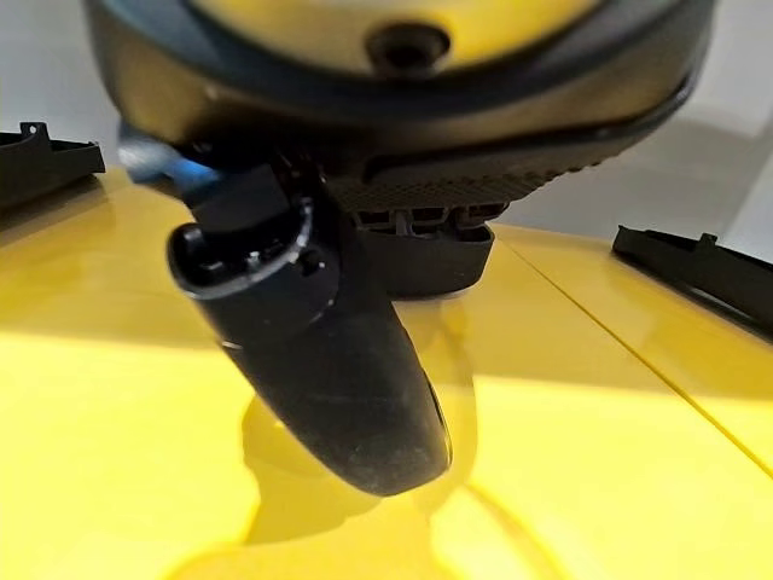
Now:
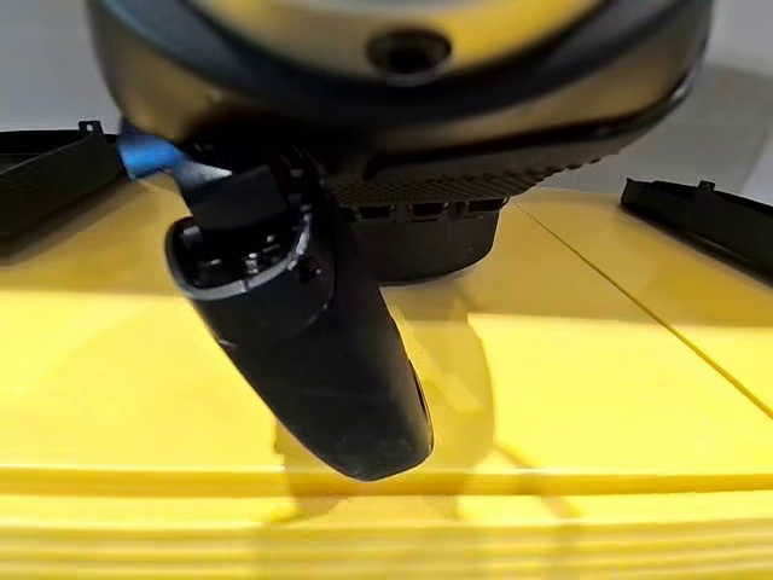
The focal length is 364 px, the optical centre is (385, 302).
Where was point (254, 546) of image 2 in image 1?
out of view
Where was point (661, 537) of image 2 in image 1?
out of view
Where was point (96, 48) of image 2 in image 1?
on the gripper
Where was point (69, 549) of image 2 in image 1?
out of view
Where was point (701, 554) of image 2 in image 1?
out of view
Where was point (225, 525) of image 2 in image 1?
out of view
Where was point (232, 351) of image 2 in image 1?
on the gripper
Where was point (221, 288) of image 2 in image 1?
on the gripper
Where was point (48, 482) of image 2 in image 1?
out of view
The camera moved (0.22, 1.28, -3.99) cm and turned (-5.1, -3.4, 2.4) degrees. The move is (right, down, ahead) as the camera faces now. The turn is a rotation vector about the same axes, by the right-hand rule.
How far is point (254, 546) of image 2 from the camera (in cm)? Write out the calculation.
Match in image 1: out of view, so can't triangulate
Depth ~ 9.8 cm
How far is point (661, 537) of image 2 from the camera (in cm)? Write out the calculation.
Match in image 1: out of view, so can't triangulate
Depth ~ 11.0 cm
